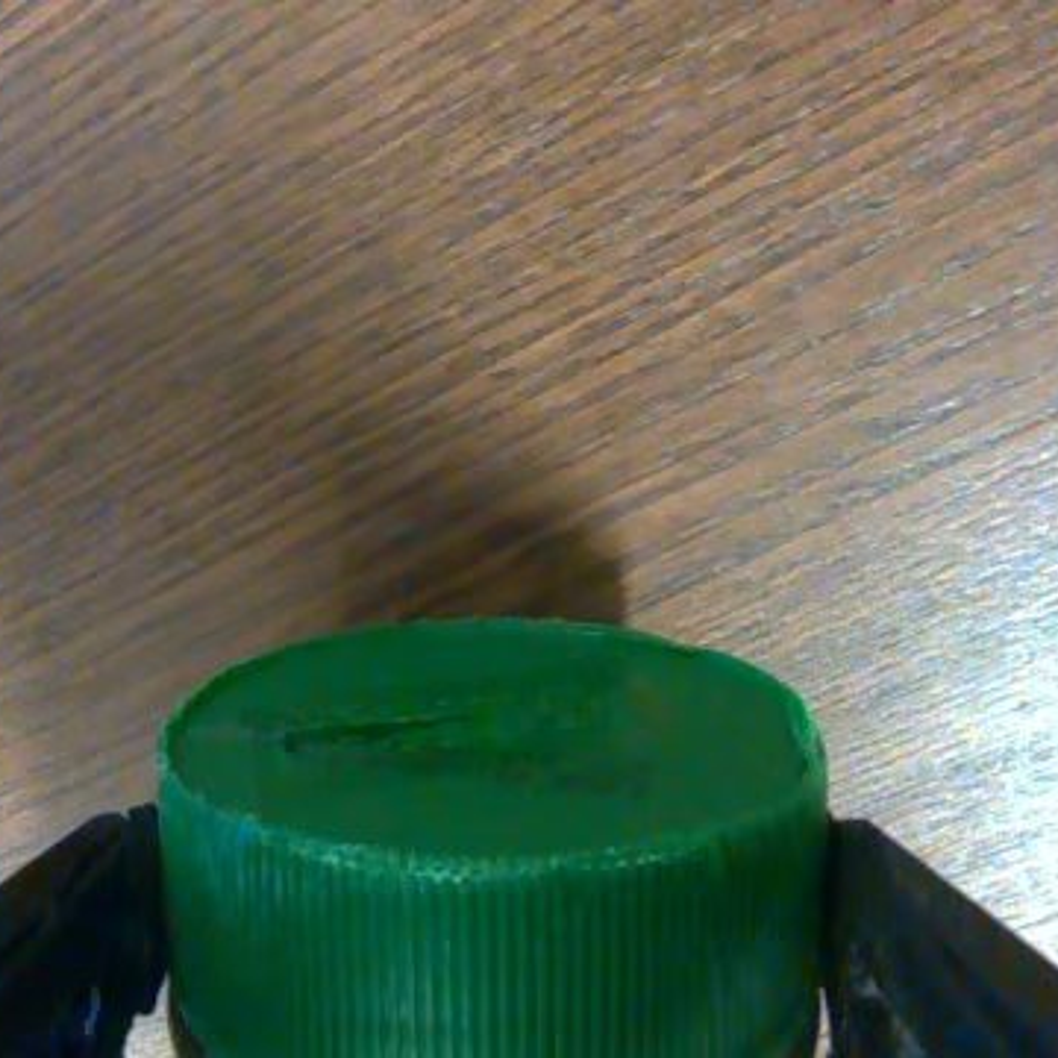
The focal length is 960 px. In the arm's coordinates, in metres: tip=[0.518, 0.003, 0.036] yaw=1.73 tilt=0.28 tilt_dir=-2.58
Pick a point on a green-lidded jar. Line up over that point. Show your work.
Green-lidded jar: at (495, 806)
Spot straight below the gripper: (462, 875)
Gap right in the picture ≈ 0.005 m
Gap up in the picture ≈ 0.015 m
Picture right, in the arm's axes = (cos(yaw), sin(yaw)) = (cos(1.73), sin(1.73)) = (-0.159, 0.987)
Picture up, in the arm's axes = (-sin(yaw), cos(yaw)) = (-0.987, -0.159)
Move = gap right × picture right + gap up × picture up = 0.005 × (-0.159, 0.987) + 0.015 × (-0.987, -0.159) = (-0.016, 0.003) m
Goal = tip + move = (0.518, 0.003) + (-0.016, 0.003) = (0.502, 0.006) m
Length of the move = √((-0.016)² + 0.003²) = 0.016 m
Already lined up (within 0.02 m)? 0.016 < 0.02, so yes
